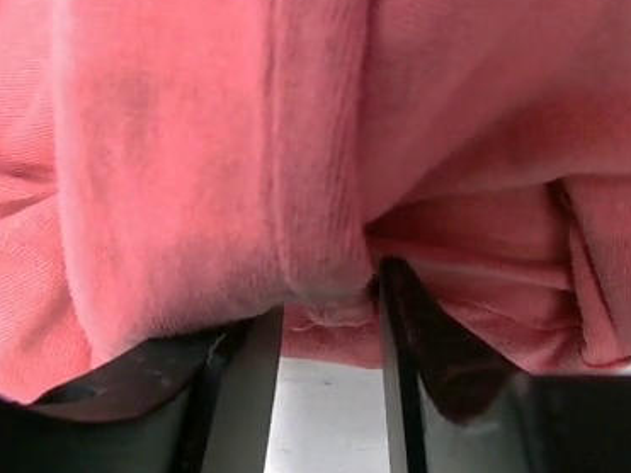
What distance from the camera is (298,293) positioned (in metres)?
0.109

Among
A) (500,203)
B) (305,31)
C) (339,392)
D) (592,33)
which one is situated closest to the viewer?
(305,31)

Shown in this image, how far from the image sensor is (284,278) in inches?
4.14

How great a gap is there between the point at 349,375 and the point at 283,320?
0.094 feet

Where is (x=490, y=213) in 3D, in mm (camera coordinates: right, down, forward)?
(36, -5, 137)

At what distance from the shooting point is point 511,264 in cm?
13.7

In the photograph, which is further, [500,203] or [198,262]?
[500,203]

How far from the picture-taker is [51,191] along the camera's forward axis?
5.78 inches

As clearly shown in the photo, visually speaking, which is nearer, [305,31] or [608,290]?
[305,31]

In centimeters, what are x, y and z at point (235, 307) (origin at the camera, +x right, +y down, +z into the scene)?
(-1.3, 1.1, 10.8)

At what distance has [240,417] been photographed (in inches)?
4.31

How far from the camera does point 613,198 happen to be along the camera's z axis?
127mm

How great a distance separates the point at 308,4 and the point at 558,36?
1.92 inches

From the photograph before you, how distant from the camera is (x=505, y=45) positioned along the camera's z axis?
11.0cm

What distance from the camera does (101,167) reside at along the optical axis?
0.337 ft

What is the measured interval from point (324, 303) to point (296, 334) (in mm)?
34

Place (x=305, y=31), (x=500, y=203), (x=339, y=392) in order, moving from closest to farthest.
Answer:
(x=305, y=31), (x=500, y=203), (x=339, y=392)

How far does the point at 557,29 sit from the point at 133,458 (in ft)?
0.312

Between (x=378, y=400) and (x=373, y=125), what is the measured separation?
8.6cm

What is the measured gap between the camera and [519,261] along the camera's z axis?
0.138 metres

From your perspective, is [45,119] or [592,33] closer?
[592,33]

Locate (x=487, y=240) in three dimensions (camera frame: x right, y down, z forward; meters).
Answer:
(0.036, 0.001, 0.139)

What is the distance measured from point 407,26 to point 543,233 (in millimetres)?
61
